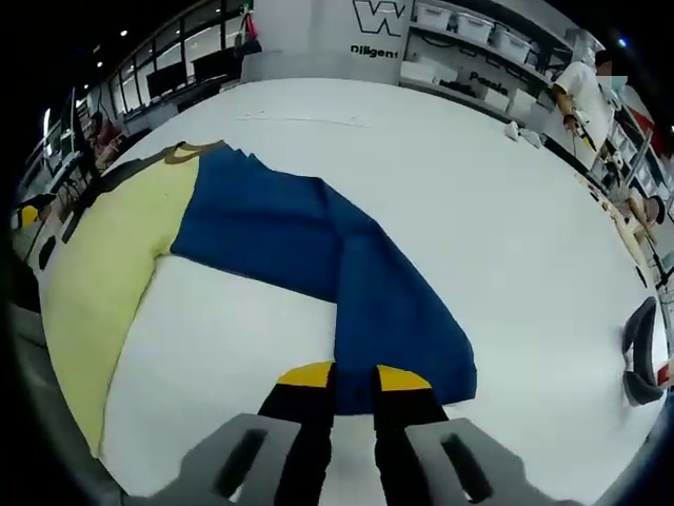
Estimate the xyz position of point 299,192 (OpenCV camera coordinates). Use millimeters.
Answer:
(-48, -68, 198)

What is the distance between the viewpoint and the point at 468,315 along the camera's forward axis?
148mm

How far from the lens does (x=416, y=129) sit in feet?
1.15

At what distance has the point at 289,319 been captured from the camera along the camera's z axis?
13.8cm

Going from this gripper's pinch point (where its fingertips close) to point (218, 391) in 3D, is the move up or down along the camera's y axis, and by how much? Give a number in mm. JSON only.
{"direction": "down", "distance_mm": 25}

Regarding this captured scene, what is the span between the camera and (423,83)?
4.302 ft

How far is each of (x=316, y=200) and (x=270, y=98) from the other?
52.3cm

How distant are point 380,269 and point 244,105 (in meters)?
0.58

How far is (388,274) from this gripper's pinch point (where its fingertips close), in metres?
0.06

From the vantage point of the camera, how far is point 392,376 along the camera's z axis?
0.308ft

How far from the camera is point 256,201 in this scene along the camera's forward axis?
0.616 ft

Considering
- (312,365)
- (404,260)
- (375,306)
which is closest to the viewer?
(312,365)

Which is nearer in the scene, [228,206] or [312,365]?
[312,365]

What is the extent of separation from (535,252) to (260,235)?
0.29 meters

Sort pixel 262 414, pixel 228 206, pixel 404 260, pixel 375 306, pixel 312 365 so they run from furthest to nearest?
pixel 228 206
pixel 404 260
pixel 375 306
pixel 312 365
pixel 262 414

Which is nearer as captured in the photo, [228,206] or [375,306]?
[375,306]

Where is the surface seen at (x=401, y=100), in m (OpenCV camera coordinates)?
(0.148, -0.471, 0.499)

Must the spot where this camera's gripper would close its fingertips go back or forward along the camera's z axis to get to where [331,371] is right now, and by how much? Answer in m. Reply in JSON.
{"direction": "back", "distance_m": 0.030}

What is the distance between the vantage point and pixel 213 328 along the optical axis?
128mm

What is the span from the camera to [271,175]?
0.21 metres

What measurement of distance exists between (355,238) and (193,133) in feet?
1.53

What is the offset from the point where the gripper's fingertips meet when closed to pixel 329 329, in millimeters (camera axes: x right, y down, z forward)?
(-25, -14, 10)

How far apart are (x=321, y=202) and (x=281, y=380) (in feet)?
0.49

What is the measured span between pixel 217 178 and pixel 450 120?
21.15 inches

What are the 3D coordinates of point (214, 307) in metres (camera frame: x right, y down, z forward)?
(-0.098, 0.031, 0.137)

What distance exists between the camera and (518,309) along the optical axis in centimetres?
15.2
